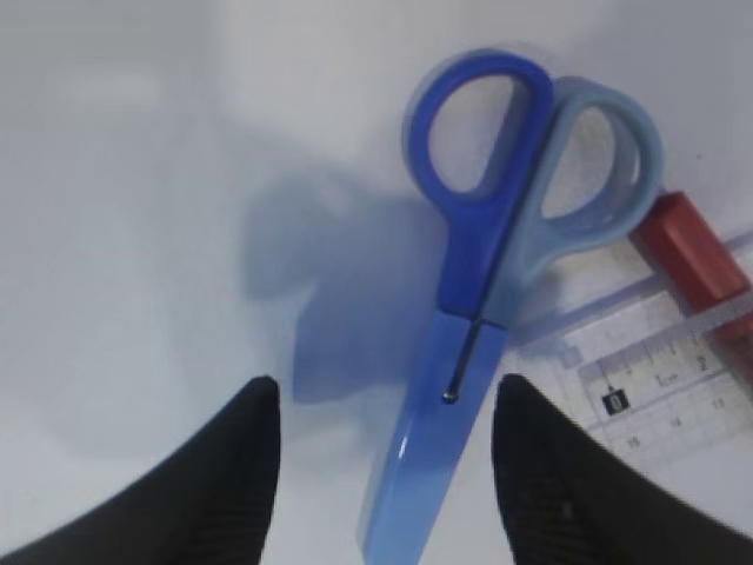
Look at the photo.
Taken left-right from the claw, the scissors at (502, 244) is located 2.4cm right.
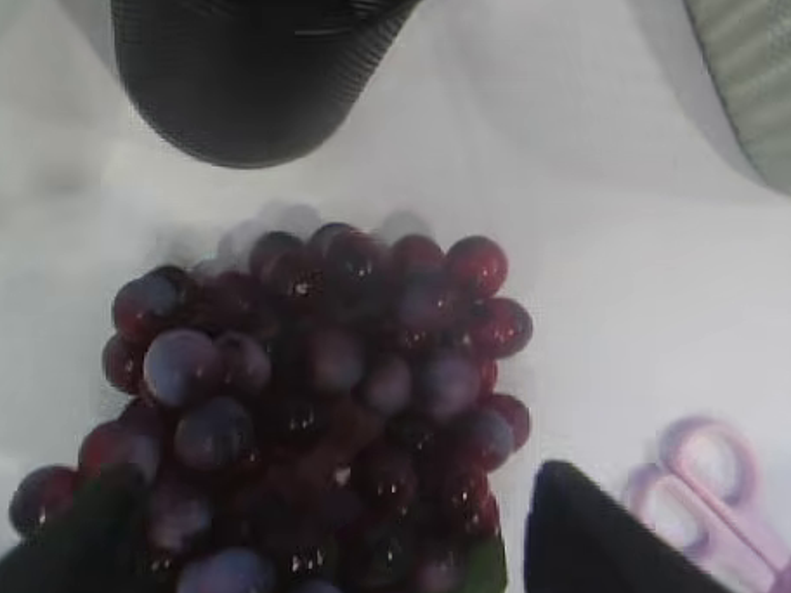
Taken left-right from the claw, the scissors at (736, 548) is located 13.3cm right.
